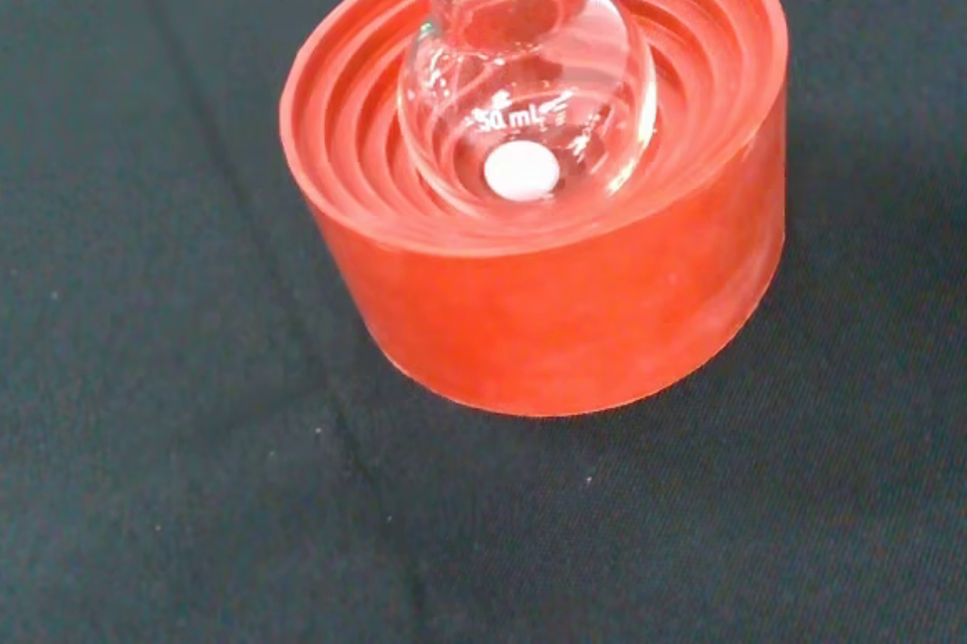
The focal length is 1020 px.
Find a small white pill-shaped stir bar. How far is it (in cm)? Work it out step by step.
Location: (517, 173)
Edges: (484, 171), (559, 171)
Span in the image = 559 - 484 = 75 px
True span ≈ 1.3 cm
Distance from the camera = focal length · true span / span in the image = 1020 · 1.3 / 75 = 17.7 cm
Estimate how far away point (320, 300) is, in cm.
23.0
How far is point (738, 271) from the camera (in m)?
0.18
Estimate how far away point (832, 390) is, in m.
0.19
